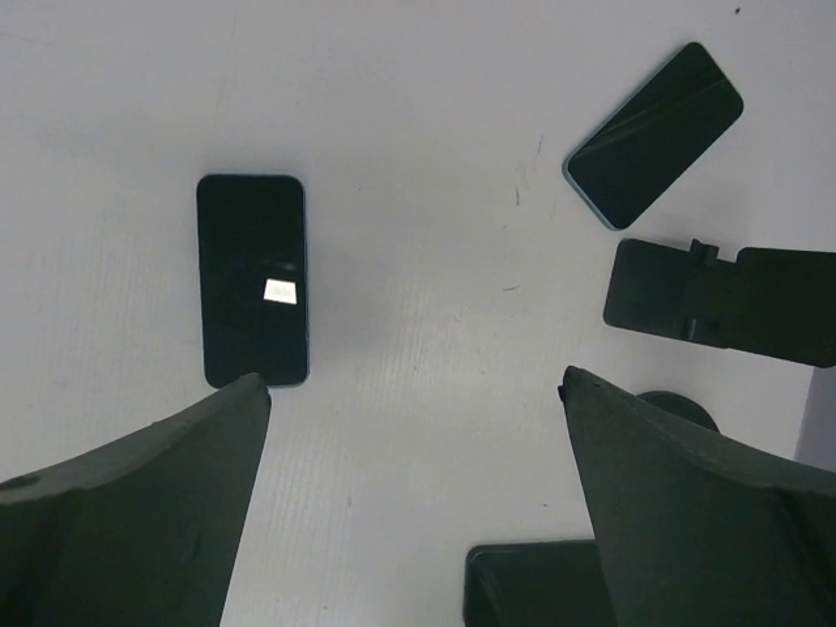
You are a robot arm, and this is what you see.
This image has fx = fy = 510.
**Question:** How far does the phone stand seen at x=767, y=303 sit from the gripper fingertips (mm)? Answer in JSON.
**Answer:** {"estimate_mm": 283}

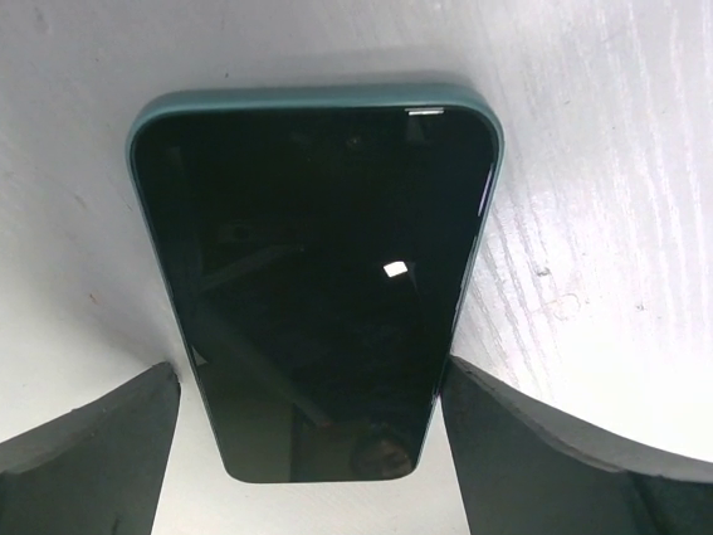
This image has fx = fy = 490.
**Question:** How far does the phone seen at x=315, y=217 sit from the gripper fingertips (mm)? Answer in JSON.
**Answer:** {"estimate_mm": 60}

